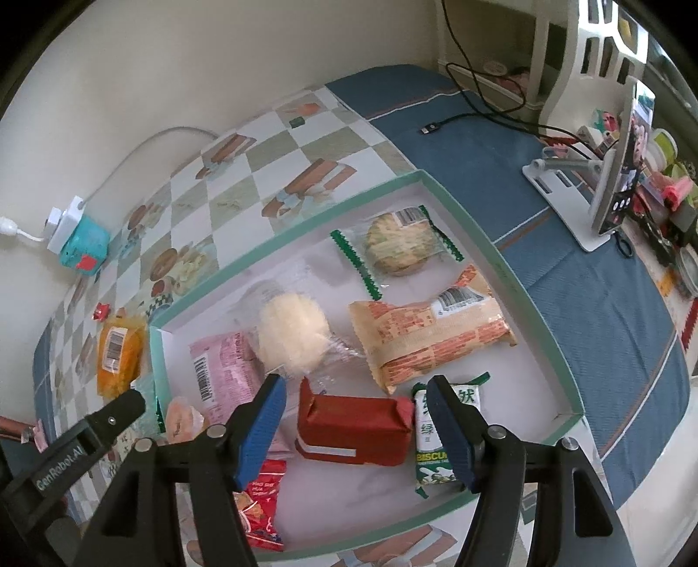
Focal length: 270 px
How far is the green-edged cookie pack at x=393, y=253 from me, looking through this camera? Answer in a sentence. Measured from the camera, the green-edged cookie pack at x=393, y=253 is 18.7cm away.
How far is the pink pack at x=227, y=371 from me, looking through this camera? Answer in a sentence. Measured from the camera, the pink pack at x=227, y=371 is 16.7cm away.
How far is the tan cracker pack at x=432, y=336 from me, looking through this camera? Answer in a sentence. Measured from the camera, the tan cracker pack at x=432, y=336 is 15.0cm away.
